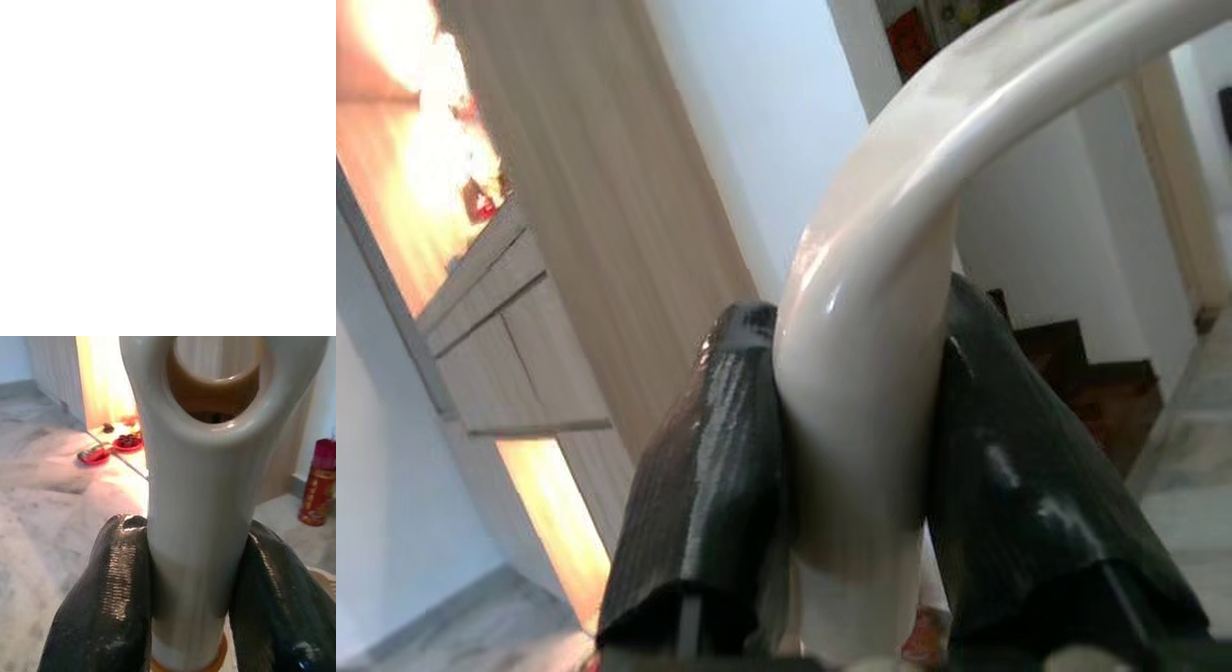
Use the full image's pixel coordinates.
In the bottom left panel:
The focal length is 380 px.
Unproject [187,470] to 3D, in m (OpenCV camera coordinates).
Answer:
(0.003, -0.006, 0.062)

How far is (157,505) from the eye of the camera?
0.071 meters

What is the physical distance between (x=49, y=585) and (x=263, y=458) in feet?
3.656

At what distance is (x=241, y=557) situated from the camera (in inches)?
3.10

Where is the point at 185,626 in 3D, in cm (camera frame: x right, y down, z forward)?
(0.4, 2.8, 8.7)

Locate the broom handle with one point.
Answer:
(208,499)

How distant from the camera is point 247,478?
0.065 meters

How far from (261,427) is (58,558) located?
119.5 cm

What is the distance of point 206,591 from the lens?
3.10 inches

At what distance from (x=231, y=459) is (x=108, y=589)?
0.100ft

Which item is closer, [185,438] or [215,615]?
[185,438]

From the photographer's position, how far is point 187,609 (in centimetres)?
8.2

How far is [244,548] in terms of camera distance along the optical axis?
79 millimetres

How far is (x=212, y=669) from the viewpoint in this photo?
0.105 metres

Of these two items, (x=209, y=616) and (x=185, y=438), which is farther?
(x=209, y=616)

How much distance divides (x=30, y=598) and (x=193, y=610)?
3.511 feet

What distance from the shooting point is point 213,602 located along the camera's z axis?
82 mm
